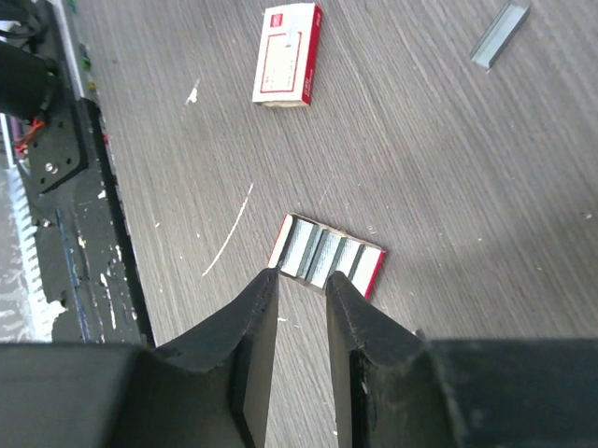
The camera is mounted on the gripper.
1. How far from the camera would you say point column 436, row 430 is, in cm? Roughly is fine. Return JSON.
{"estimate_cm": 3}
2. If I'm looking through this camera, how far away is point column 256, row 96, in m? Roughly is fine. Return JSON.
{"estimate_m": 0.28}
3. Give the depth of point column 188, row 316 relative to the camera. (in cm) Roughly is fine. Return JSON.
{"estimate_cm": 31}
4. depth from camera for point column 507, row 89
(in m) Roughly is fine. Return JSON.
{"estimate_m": 0.22}
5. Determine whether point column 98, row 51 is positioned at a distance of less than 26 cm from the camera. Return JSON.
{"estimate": false}
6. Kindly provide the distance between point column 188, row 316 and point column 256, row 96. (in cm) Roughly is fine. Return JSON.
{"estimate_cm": 17}
